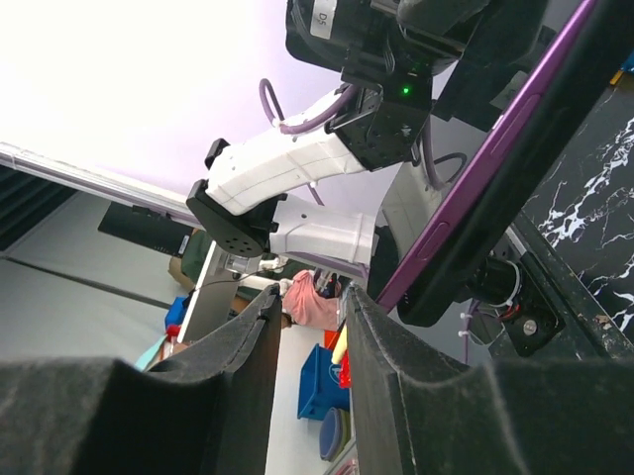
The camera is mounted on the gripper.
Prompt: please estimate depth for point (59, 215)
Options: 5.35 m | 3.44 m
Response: 3.44 m

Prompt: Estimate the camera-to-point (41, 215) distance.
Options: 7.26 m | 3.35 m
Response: 3.35 m

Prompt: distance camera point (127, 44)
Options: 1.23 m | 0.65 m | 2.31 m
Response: 0.65 m

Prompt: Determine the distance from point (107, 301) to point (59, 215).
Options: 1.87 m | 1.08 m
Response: 1.08 m

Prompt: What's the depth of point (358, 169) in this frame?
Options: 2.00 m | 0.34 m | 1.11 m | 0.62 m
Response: 0.34 m

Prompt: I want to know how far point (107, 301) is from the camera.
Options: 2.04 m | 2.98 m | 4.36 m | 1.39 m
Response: 2.98 m

